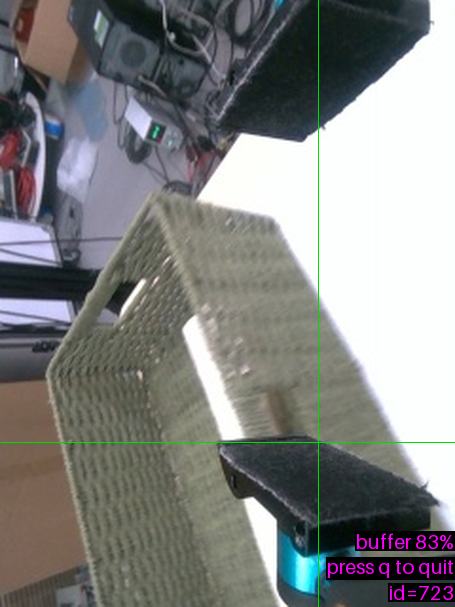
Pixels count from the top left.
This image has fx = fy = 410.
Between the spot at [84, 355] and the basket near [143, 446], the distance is 11.8 cm.
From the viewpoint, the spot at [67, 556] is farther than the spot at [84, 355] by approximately 100.4 cm.
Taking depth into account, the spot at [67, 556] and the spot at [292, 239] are 159.3 cm apart.
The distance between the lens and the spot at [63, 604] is 173.6 cm.
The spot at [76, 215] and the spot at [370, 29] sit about 252.2 cm from each other.
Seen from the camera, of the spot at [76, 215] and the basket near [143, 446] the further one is the spot at [76, 215].
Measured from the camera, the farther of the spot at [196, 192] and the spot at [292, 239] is the spot at [196, 192].
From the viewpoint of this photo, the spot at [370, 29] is 7.2 cm away.
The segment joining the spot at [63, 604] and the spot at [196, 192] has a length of 185.3 cm.
